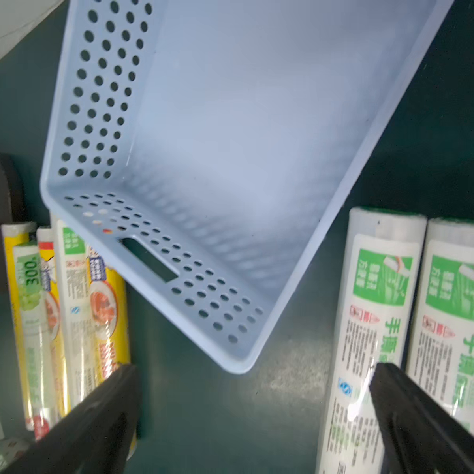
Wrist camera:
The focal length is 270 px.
the white roll near <386, 236> side relative to gripper (left/right)	right
the basket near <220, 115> side relative to gripper (left/right)	left
tool tip to the basket along axis (millimeters)	215
gripper advance to level with the white roll near <386, 236> (millimeters)	84
